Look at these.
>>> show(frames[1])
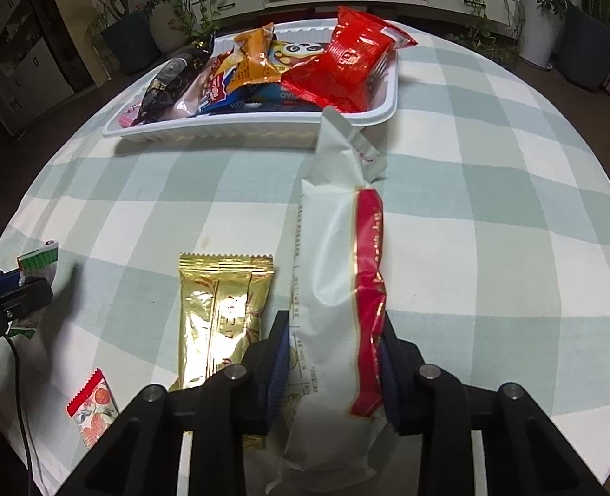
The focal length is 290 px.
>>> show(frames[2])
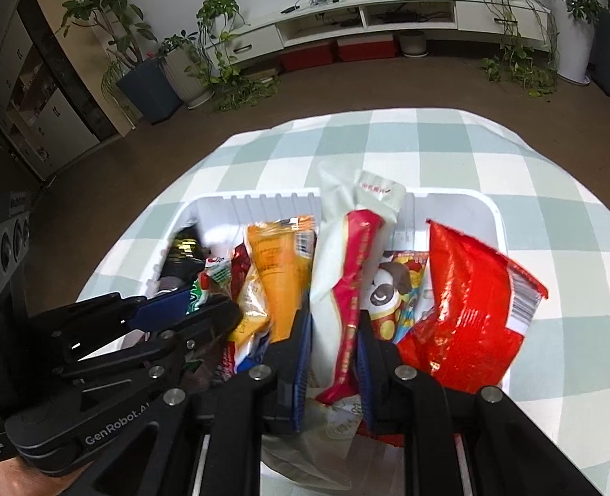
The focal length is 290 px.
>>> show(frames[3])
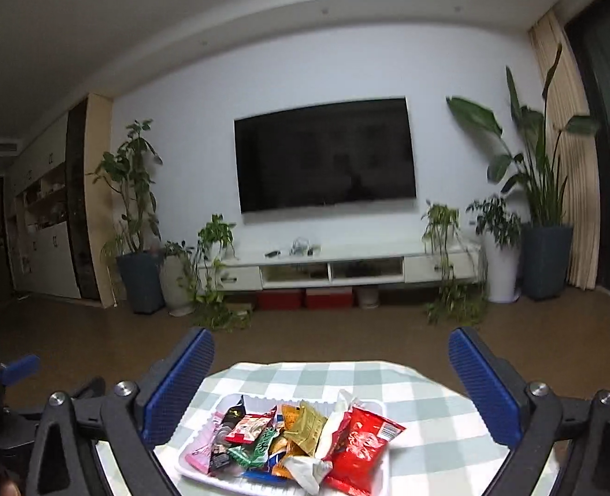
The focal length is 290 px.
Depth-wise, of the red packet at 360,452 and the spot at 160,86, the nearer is the red packet at 360,452.
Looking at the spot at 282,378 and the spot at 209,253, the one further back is the spot at 209,253.
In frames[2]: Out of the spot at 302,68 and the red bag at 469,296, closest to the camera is the red bag at 469,296.
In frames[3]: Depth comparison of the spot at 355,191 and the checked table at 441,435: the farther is the spot at 355,191.
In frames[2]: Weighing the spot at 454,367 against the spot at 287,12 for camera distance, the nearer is the spot at 454,367.
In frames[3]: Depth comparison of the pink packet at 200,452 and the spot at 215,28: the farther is the spot at 215,28.
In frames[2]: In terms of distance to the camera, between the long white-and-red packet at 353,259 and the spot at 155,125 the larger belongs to the spot at 155,125.
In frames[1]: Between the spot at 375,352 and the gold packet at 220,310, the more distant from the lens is the gold packet at 220,310.
